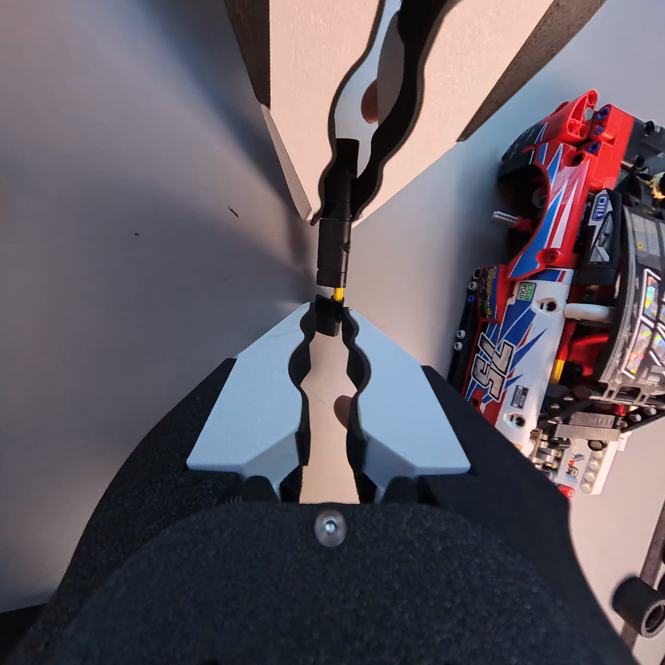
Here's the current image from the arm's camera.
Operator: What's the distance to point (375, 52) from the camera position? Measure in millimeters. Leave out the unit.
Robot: 148
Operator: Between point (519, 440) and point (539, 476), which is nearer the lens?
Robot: point (539, 476)
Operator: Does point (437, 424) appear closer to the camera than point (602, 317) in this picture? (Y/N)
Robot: Y.
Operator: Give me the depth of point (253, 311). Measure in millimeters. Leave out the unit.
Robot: 152
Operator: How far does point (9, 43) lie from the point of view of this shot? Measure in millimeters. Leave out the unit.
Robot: 112
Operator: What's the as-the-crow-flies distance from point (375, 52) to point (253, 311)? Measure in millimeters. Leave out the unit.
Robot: 152
